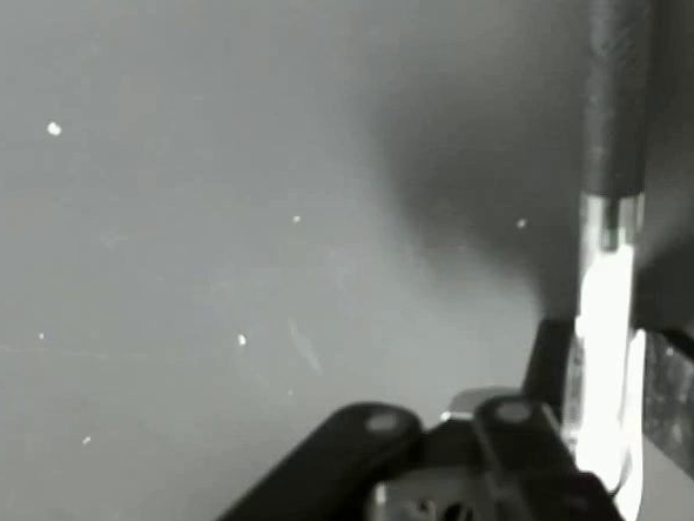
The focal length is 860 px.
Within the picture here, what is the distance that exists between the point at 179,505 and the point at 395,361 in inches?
2.90

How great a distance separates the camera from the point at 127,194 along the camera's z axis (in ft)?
0.630

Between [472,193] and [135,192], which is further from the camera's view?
[135,192]

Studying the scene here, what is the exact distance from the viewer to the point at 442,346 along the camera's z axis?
186mm

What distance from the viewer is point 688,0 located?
0.478 feet

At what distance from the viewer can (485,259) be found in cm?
17.5

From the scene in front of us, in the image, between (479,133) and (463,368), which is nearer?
(479,133)

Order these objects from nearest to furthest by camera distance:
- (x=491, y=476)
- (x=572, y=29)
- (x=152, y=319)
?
(x=491, y=476) < (x=572, y=29) < (x=152, y=319)

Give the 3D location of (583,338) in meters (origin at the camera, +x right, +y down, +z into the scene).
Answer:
(0.044, 0.014, 0.156)

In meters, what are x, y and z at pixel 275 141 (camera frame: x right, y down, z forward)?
(-0.014, -0.024, 0.178)

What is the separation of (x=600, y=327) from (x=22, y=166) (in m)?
0.127

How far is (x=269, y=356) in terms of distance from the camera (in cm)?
19.9

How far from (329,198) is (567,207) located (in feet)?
0.160

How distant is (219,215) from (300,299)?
0.025m

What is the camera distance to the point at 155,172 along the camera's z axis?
0.617ft

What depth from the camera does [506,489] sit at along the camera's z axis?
0.103 metres

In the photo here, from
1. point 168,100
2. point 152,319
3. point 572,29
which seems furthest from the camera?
point 152,319

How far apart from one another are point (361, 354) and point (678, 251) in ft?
0.236

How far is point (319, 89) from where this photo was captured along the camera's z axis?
17.1cm

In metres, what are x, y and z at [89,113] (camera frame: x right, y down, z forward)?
(-0.052, -0.030, 0.187)

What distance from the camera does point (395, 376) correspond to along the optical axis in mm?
192

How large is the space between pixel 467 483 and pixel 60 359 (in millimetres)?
131
